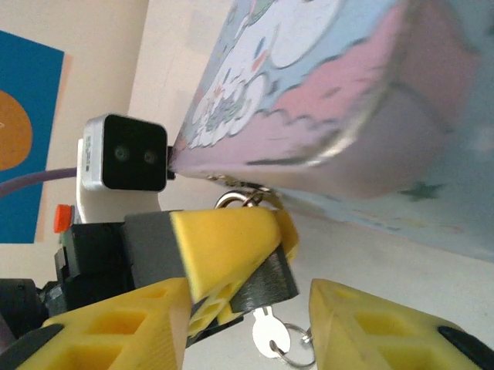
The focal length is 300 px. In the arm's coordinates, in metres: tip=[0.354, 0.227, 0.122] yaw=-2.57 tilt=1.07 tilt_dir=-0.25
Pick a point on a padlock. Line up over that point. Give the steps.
Padlock: at (266, 284)
Spot straight below the gripper: (409, 278)
Error right in the image ≈ -0.012 m
Error up in the image ≈ 0.001 m
Image right, in the arm's axes = (cos(yaw), sin(yaw)) = (cos(-2.57), sin(-2.57)) = (-0.841, -0.541)
Image up, in the arm's axes = (-sin(yaw), cos(yaw)) = (0.541, -0.841)
Move = error right × image right + error up × image up = -0.012 × (-0.841, -0.541) + 0.001 × (0.541, -0.841) = (0.011, 0.006) m
Goal = tip + move = (0.354, 0.227) + (0.011, 0.006) = (0.365, 0.233) m
Distance to move = √(0.011² + 0.006²) = 0.013 m
Lined up to begin with (within 0.02 m)? 0.013 < 0.02, so yes
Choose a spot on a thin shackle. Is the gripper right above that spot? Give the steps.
Thin shackle: at (239, 199)
Spot straight below the gripper: (409, 278)
Error right in the image ≈ -0.025 m
Error up in the image ≈ 0.035 m
Image right, in the arm's axes = (cos(yaw), sin(yaw)) = (cos(-2.57), sin(-2.57)) = (-0.841, -0.541)
Image up, in the arm's axes = (-sin(yaw), cos(yaw)) = (0.541, -0.841)
Move = error right × image right + error up × image up = -0.025 × (-0.841, -0.541) + 0.035 × (0.541, -0.841) = (0.040, -0.016) m
Goal = tip + move = (0.354, 0.227) + (0.040, -0.016) = (0.394, 0.211) m
Distance to move = √(0.040² + (-0.016)²) = 0.043 m
Lined up (within 0.02 m)? 0.043 ≥ 0.02, so no
